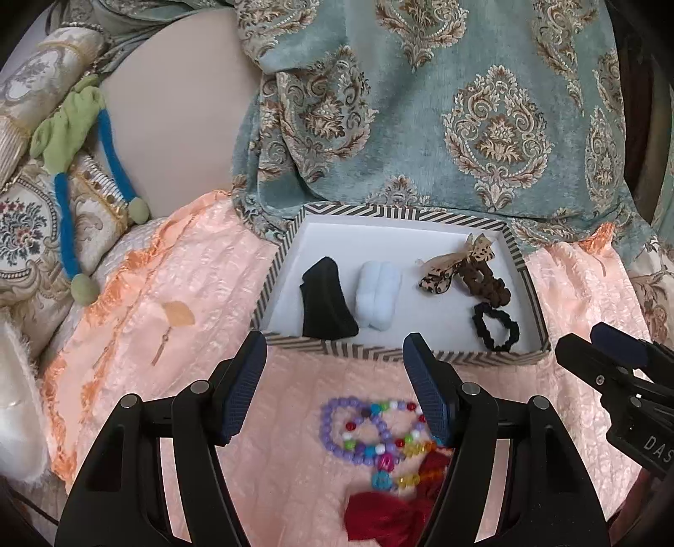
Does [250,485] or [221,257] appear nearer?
[250,485]

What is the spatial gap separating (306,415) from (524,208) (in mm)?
464

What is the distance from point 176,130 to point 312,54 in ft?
1.145

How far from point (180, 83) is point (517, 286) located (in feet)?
2.345

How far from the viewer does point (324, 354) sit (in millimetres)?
263

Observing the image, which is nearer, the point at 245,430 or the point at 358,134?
the point at 245,430

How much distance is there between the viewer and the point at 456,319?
27.6 centimetres

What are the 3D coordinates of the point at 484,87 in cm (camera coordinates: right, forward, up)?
(25.3, 29.4, 31.5)

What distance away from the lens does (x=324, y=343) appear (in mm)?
241

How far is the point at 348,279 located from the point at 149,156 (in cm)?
58.0

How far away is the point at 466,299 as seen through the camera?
29.4 centimetres

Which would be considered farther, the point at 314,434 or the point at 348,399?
the point at 348,399

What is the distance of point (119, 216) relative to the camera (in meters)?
0.490

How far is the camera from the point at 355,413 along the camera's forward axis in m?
0.214

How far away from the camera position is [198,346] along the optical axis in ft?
0.910

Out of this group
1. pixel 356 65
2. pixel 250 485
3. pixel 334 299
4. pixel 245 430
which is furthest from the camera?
pixel 356 65

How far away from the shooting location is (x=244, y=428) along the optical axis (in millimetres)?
204

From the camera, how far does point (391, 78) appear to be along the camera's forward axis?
29.8 centimetres

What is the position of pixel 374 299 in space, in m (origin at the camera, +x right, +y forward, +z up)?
(0.042, 0.267, -0.024)

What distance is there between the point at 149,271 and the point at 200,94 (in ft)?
1.195

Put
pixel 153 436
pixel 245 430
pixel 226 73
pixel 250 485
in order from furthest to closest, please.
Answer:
pixel 226 73, pixel 245 430, pixel 250 485, pixel 153 436

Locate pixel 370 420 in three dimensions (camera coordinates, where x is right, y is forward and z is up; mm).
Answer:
(34, 211, -133)

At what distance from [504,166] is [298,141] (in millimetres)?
348
